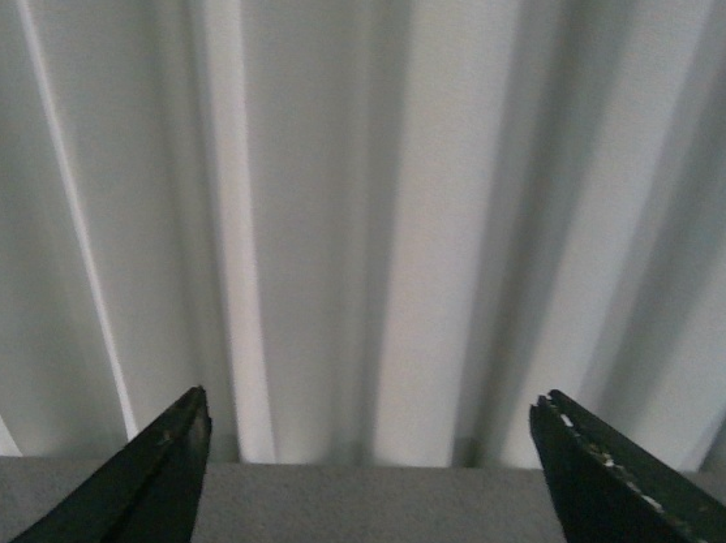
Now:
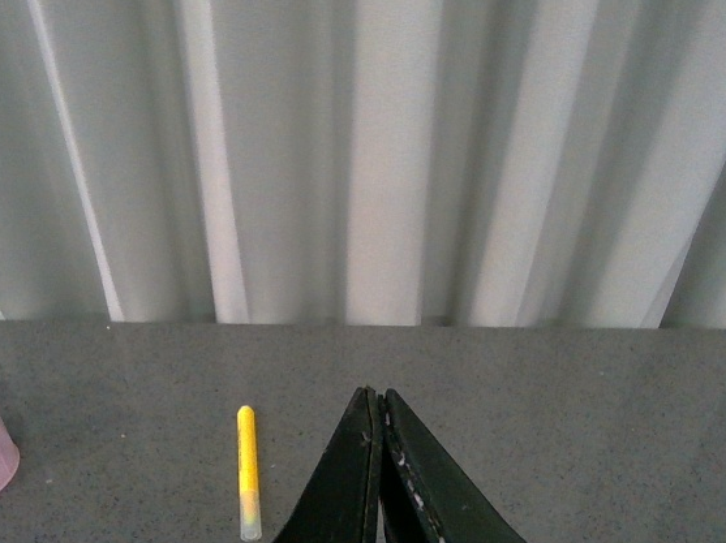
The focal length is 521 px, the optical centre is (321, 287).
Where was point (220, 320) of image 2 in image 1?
[246, 459]
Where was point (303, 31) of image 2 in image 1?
[339, 193]
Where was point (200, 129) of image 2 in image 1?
[230, 286]
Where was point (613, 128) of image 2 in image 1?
[653, 279]
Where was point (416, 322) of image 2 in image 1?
[447, 462]
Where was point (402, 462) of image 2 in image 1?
on the gripper
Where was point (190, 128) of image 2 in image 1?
[220, 280]
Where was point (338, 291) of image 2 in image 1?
[365, 423]
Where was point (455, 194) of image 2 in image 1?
[489, 336]
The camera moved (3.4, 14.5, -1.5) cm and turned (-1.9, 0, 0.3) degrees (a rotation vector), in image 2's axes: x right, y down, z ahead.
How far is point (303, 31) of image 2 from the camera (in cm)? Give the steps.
Match in image 1: (339, 193)
Lens distortion: small
Without the rotation = (339, 193) rotated by (1.9, 0, -0.3) degrees = (339, 175)
Disparity in y = 175 − 31 = 144 px
Pixels from centre = 175 − 287 = -112 px
Depth = (focal length × move down − pixels from centre × move ahead) ÷ disparity = (521 × 14.5 − (-112) × (-1.5)) ÷ 144 = (7554.5 − 168) ÷ 144 = 7386.5 ÷ 144 = 51.3 cm
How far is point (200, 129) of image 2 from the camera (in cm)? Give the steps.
Match in image 1: (230, 286)
Lens distortion: small
Without the rotation = (230, 286) rotated by (1.9, 0, -0.3) degrees = (230, 269)
Disparity in y = 269 − 129 = 140 px
Pixels from centre = 269 − 287 = -18 px
Depth = (focal length × move down − pixels from centre × move ahead) ÷ disparity = (521 × 14.5 − (-18) × (-1.5)) ÷ 140 = (7554.5 − 27) ÷ 140 = 7527.5 ÷ 140 = 53.8 cm
